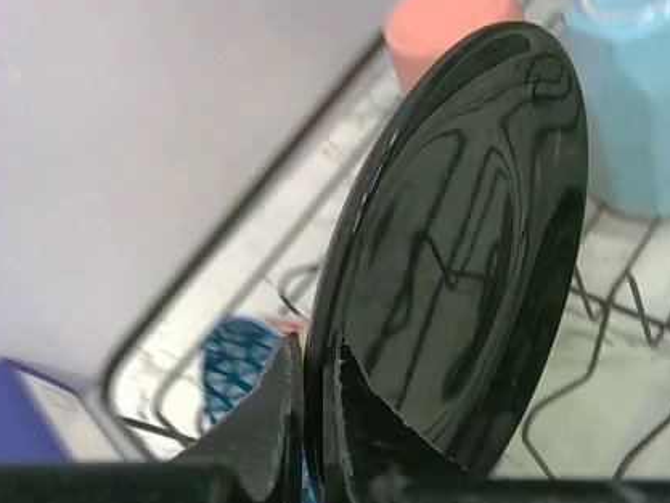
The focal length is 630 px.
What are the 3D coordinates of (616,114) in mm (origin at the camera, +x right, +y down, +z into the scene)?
(129, -63, 291)

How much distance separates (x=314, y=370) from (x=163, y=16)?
0.35 m

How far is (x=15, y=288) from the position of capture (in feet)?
1.34

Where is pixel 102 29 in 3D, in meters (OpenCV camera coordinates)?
(-0.141, -0.134, 0.382)

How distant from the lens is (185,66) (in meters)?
0.43

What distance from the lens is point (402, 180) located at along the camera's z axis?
0.15m

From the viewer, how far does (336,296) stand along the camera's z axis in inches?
4.90

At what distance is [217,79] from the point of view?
0.45m

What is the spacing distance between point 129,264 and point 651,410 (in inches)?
13.65

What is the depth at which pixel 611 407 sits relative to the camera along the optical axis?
310 mm

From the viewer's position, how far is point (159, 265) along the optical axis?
0.47 m

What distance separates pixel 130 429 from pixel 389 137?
0.37 meters

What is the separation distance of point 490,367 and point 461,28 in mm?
153

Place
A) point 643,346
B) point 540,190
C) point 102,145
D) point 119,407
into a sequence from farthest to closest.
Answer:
1. point 119,407
2. point 102,145
3. point 643,346
4. point 540,190

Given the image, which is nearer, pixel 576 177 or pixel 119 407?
pixel 576 177

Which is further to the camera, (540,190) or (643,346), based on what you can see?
(643,346)

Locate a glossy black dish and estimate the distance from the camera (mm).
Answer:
[469,240], 189 mm

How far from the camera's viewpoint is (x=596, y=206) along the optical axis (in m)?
0.37
